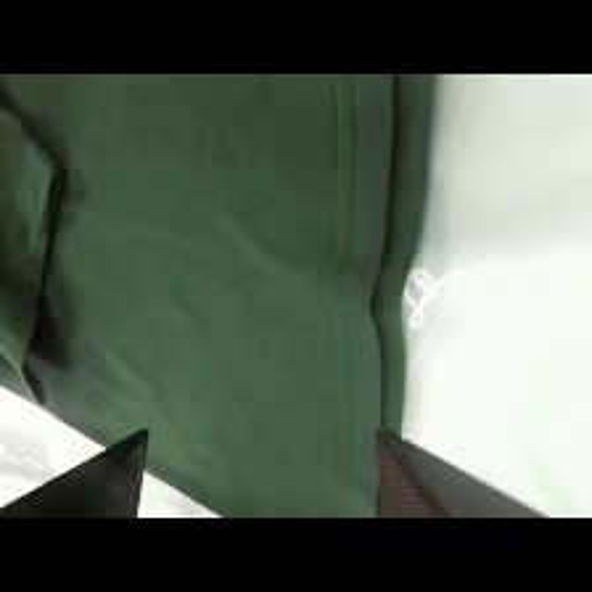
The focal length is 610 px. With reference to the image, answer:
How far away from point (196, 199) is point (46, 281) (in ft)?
0.457

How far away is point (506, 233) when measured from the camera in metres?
0.188

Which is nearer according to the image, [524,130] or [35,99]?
[524,130]

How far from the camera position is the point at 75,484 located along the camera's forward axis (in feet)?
0.487

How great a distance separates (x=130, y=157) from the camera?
10.60 inches

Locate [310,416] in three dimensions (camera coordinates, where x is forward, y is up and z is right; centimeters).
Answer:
(27.5, -4.0, 2.4)

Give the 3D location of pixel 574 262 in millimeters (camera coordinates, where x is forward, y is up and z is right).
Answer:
(181, 20, 94)

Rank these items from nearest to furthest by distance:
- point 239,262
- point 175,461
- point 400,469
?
1. point 400,469
2. point 239,262
3. point 175,461

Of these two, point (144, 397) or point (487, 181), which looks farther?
point (144, 397)

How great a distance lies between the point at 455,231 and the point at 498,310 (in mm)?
30

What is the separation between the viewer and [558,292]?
0.612 ft

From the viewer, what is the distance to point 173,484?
377 mm

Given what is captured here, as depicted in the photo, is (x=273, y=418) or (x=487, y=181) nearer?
(x=487, y=181)

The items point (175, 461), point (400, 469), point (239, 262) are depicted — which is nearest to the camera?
point (400, 469)

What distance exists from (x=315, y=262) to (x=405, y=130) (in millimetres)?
62

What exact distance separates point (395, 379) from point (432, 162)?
8.6 centimetres

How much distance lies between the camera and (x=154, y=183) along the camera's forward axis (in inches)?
10.54

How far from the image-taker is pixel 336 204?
0.218 meters

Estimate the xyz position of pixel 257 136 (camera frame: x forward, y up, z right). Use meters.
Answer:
(0.225, 0.072, 0.000)

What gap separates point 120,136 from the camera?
267mm

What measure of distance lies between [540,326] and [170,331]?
176mm

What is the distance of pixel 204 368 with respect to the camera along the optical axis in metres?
0.306
